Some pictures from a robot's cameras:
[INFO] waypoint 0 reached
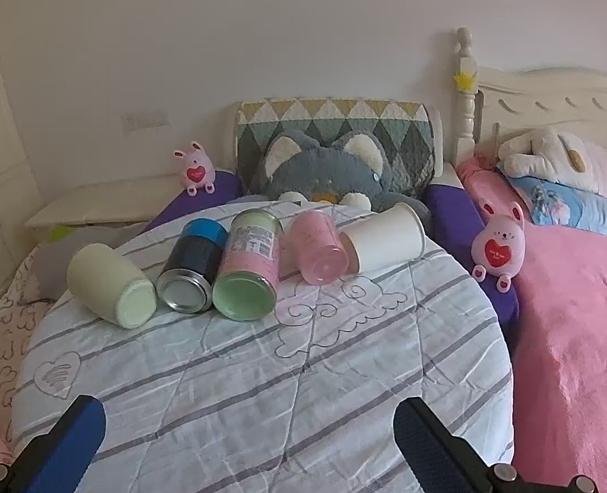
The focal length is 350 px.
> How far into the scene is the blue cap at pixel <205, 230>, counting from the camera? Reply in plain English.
Close to 16.0 inches.
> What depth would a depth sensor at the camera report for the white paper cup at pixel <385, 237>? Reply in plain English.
That's 15.6 inches.
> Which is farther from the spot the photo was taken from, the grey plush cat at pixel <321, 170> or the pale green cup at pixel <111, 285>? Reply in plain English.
The grey plush cat is the more distant one.
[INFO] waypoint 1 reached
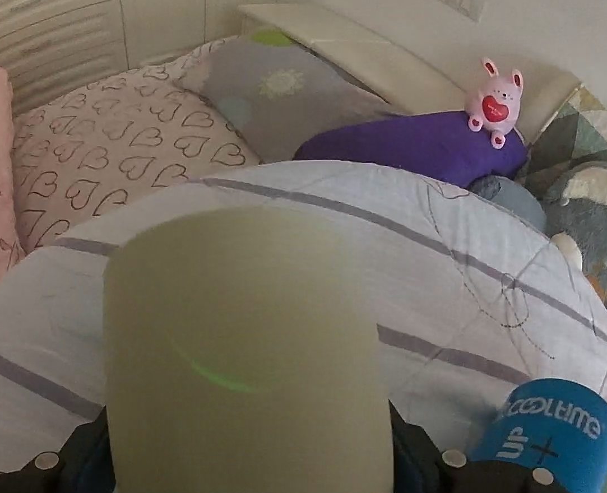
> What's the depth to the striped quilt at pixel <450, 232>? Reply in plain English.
Estimated at 7.6 inches.
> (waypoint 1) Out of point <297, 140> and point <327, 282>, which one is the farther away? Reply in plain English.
Point <297, 140>, by depth.
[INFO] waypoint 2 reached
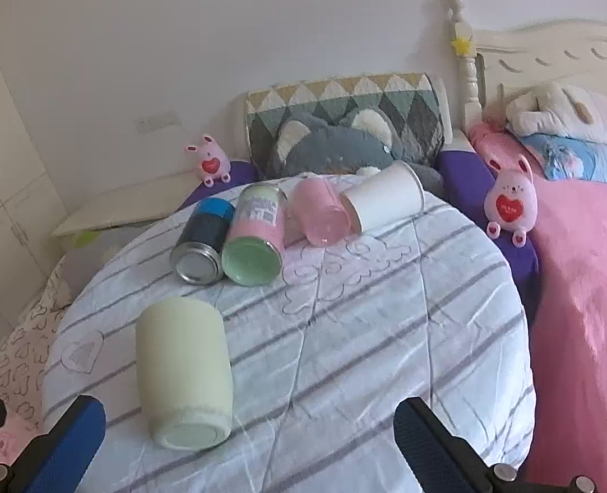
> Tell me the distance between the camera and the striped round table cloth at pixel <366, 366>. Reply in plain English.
That's 10.3 inches.
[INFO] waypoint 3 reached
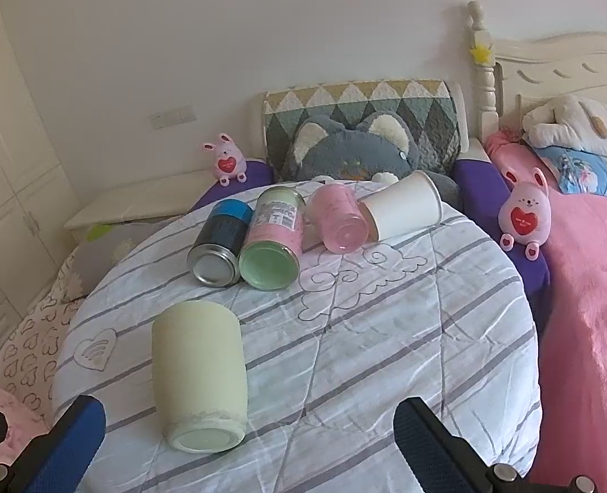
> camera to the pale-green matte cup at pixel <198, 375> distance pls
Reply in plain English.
The camera is 8.5 inches from the pale-green matte cup at pixel <198, 375>.
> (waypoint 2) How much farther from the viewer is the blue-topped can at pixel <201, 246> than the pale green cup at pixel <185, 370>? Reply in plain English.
Close to 6.2 inches.
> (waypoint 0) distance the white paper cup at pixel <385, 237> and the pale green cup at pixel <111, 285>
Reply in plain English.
That's roughly 12.2 inches.
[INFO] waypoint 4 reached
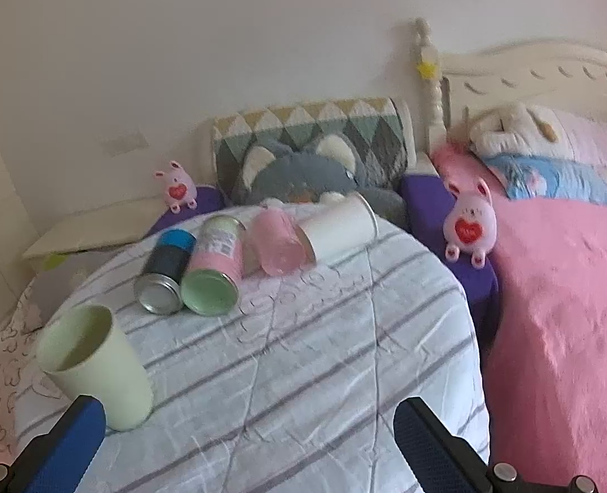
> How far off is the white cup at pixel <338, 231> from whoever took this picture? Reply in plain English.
About 16.8 inches from the camera.
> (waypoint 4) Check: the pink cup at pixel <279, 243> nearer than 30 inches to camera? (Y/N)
Y
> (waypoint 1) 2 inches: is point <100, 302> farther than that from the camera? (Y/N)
Y
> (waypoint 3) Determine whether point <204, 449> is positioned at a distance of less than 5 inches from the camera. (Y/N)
N
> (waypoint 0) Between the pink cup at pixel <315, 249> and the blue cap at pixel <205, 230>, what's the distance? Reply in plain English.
It's about 5.3 inches.
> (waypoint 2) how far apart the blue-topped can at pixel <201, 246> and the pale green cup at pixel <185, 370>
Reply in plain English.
Roughly 7.1 inches.
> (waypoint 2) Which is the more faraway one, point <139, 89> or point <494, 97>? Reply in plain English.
Point <139, 89> is deeper.
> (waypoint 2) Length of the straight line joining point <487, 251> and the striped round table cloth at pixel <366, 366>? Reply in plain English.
Approximately 8.4 inches.
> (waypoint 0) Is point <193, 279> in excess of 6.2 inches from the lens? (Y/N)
Y
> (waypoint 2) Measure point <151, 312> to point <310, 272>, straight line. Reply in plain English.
Around 7.1 inches.
